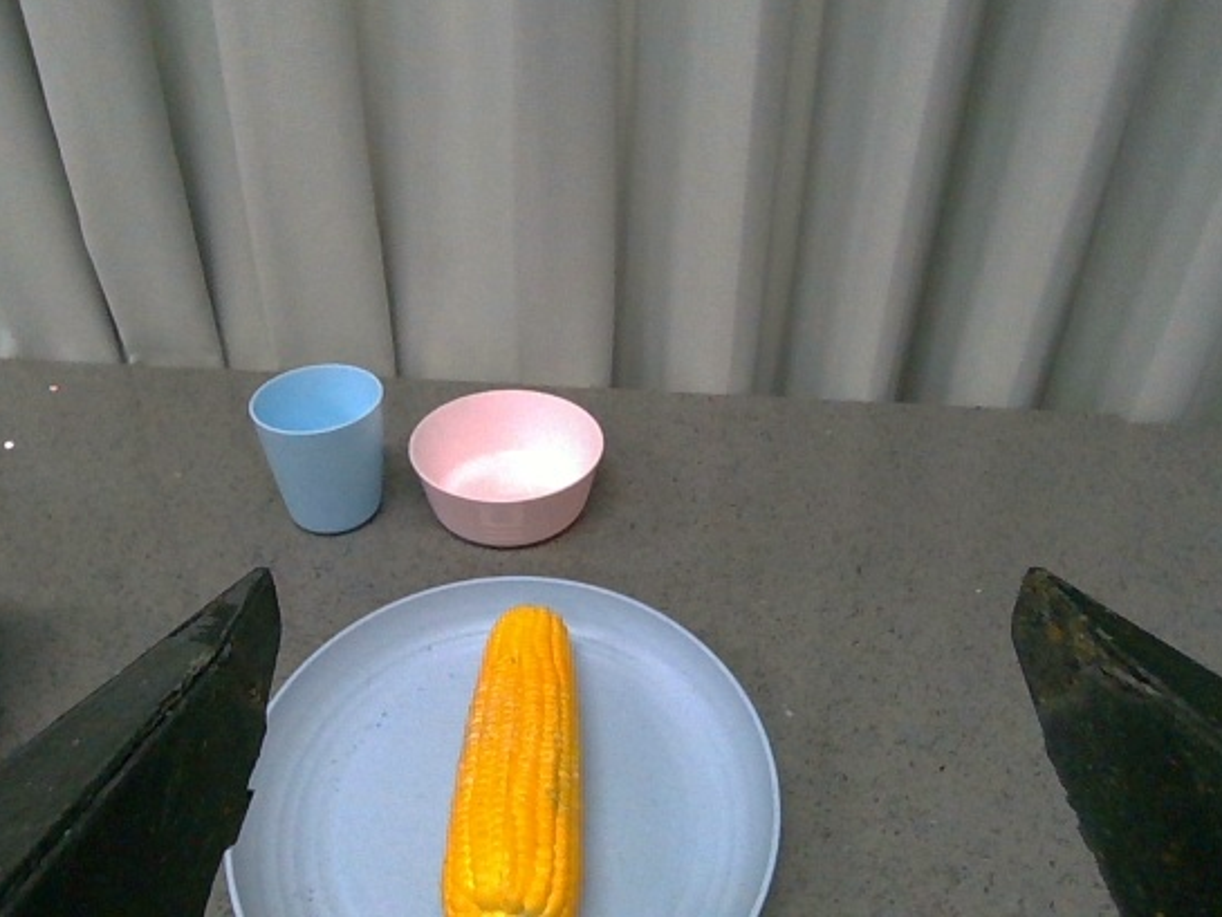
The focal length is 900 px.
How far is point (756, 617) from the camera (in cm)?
48.6
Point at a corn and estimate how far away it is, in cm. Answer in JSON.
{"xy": [514, 761], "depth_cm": 34.9}
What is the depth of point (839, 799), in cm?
39.1
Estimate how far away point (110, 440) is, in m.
0.644
